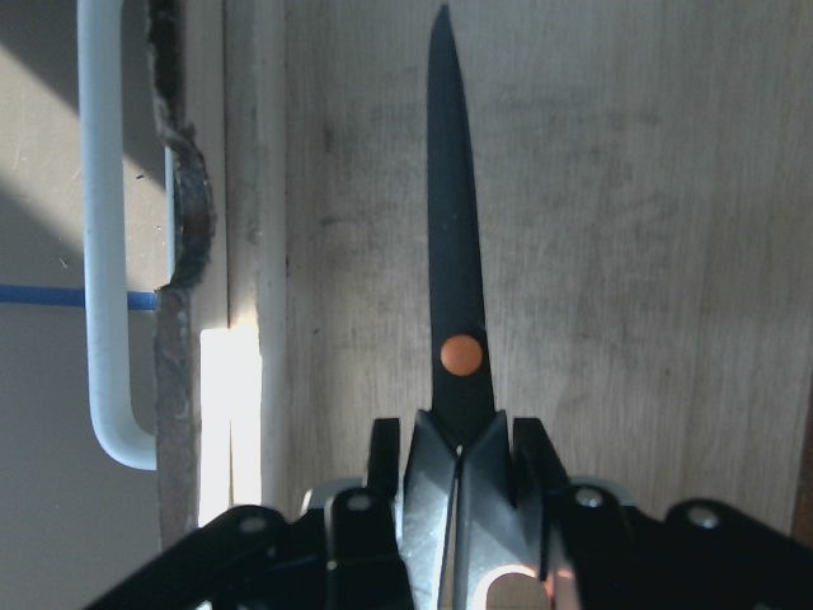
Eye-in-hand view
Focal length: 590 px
If the arm swaps the places of the white bar handle and the blade, which way does the white bar handle travel in the image, right or left?
(a) right
(b) left

a

When the white bar handle is pulled away from the blade, which side of the white bar handle goes first, left or right?
(a) right
(b) left

b

